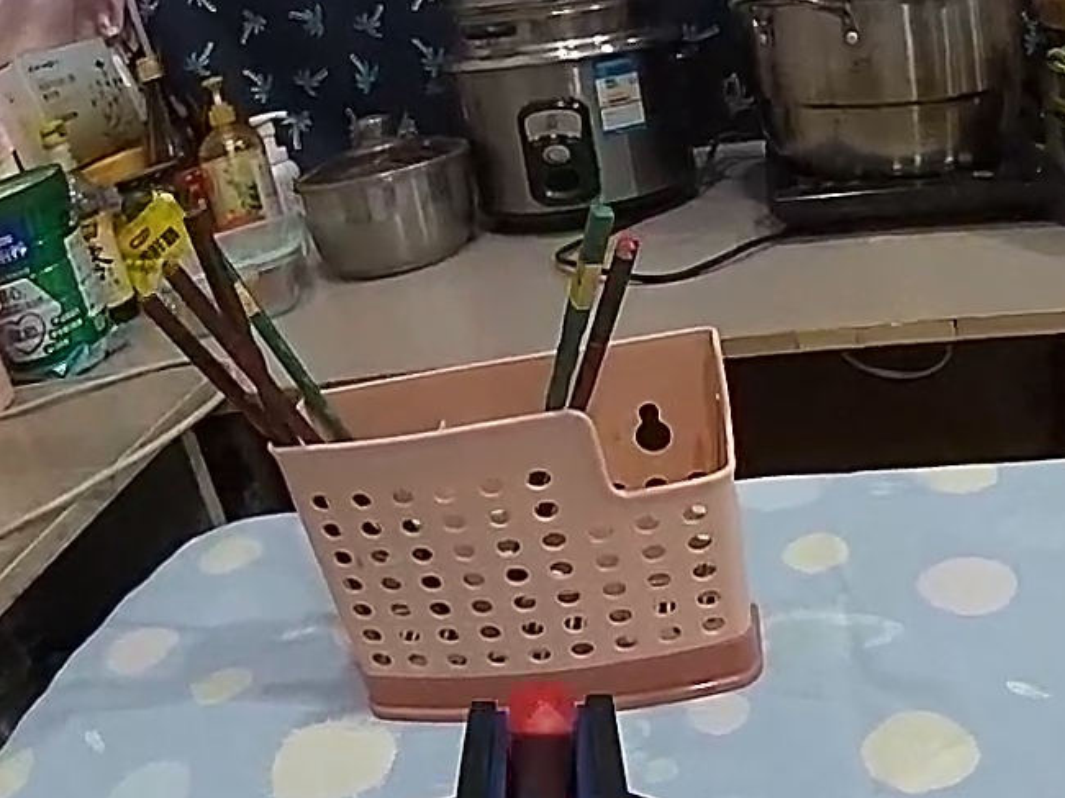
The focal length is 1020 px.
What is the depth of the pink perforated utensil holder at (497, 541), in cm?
43.8
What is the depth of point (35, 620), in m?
0.731
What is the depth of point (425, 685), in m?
0.459
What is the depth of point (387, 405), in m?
0.454
